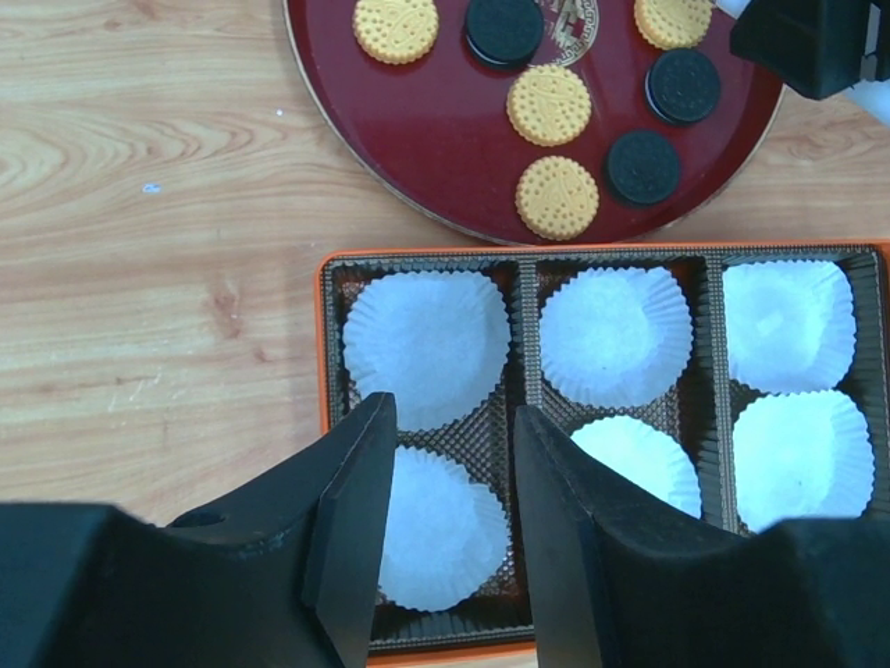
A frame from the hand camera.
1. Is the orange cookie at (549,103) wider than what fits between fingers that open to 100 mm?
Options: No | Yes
No
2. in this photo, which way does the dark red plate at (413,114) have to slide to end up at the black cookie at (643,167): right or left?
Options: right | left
right
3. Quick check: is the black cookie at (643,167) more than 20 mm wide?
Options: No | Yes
Yes
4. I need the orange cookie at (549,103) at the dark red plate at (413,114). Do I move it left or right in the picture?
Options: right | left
left
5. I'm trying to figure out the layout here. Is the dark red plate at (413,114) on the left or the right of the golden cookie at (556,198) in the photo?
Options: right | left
left
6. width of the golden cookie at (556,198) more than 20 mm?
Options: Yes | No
Yes
